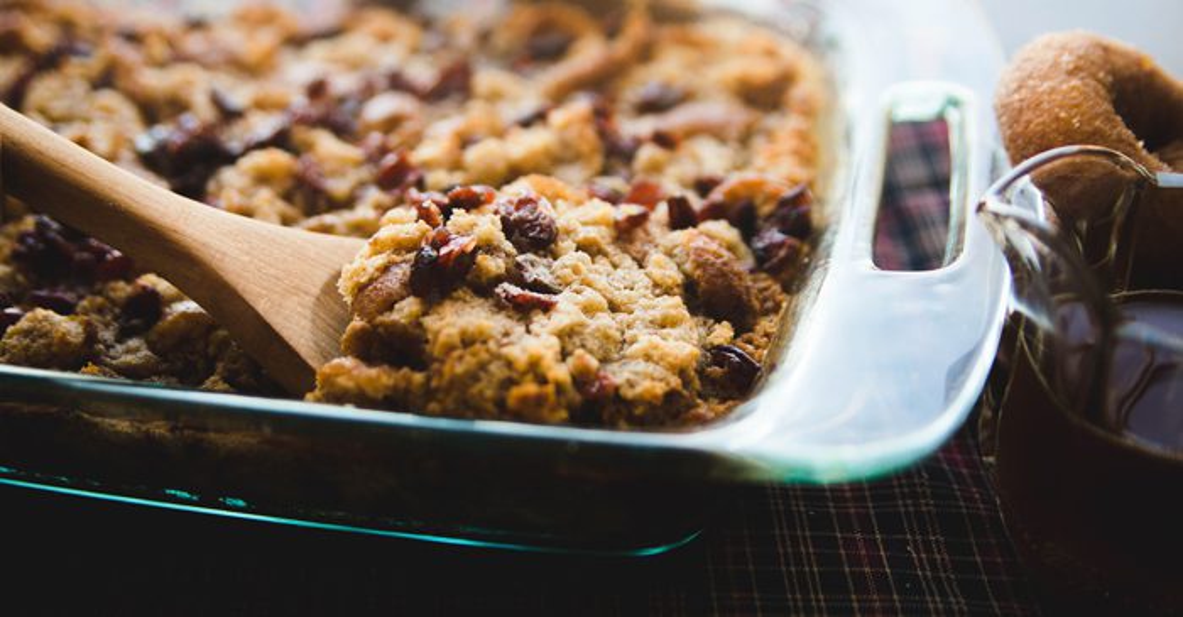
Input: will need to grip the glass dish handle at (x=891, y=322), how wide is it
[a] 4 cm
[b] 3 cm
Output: a
